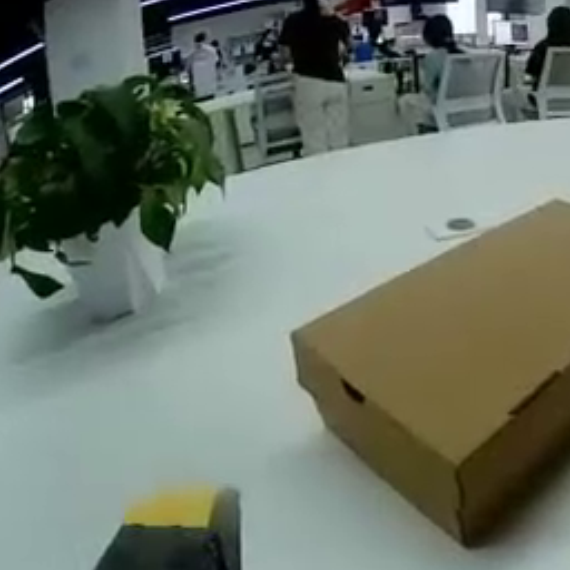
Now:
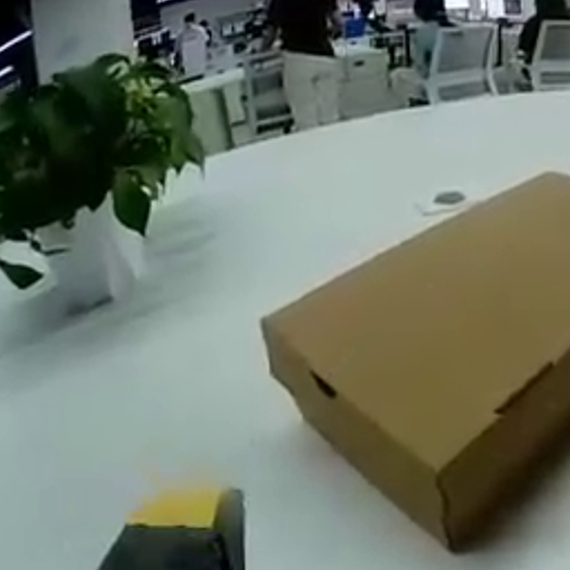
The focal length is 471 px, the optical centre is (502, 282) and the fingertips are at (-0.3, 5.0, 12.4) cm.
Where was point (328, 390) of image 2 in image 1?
[356, 396]
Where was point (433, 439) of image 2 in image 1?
[453, 436]
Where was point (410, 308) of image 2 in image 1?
[430, 323]
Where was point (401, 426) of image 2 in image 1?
[424, 424]
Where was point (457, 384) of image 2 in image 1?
[474, 389]
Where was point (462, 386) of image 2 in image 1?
[478, 391]
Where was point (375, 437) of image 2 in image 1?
[398, 437]
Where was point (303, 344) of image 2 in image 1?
[332, 354]
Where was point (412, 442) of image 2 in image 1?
[434, 439]
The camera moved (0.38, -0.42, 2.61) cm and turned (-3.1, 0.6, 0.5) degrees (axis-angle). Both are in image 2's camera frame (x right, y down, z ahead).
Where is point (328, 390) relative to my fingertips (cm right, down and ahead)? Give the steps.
In image 1: (356, 396)
Lens distortion: too large to triangulate
Depth ≈ 22.5 cm
Right of the camera ≈ -8.9 cm
Down from the camera ≈ 5.5 cm
Offset = (right, down, depth) - fingertips = (-8.9, 5.5, 22.5) - (-0.3, 5.0, 12.4) = (-8.6, 0.5, 10.1) cm
Between the fingers? no
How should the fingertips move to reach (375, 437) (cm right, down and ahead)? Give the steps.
In image 1: (398, 437)
Lens distortion: noticeable, but triangulation still works here
Without the rotation = (398, 437) rotated by (3.1, -0.6, -0.5) degrees = (396, 410)
Disparity in y = 410 - 437 = -27 px
Pixels from centre = 410 - 282 = 128 px
Depth = (focal length × move down - pixels from centre × move ahead) / disparity = (471 × (-0.42) - 128 × 2.61) / (-27) = (-197.82 - 334.08) / (-27) = -531.9 / (-27) = 19.7 cm
Right of the camera ≈ -5.7 cm
Down from the camera ≈ 6.9 cm
Offset = (right, down, depth) - fingertips = (-5.7, 6.9, 19.7) - (-0.3, 5.0, 12.4) = (-5.4, 1.9, 7.3) cm
Between the fingers? no
